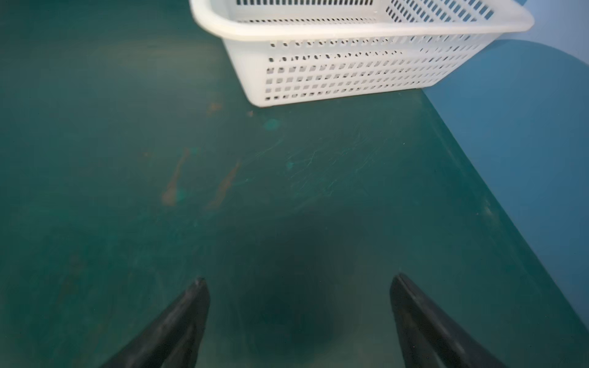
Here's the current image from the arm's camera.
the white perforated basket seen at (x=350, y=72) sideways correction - right by 6.2 cm
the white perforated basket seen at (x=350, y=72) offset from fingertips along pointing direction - 18.0 cm
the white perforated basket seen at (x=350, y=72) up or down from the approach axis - up
